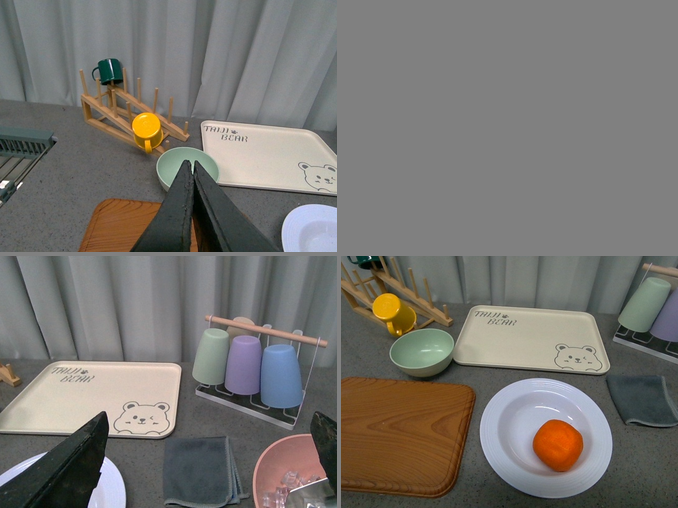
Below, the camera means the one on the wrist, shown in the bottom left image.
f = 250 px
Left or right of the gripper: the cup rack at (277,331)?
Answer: right
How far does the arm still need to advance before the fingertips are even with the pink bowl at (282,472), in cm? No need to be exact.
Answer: 16
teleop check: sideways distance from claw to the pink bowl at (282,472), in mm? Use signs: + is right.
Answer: 136
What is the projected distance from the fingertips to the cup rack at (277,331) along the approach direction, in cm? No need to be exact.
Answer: 38
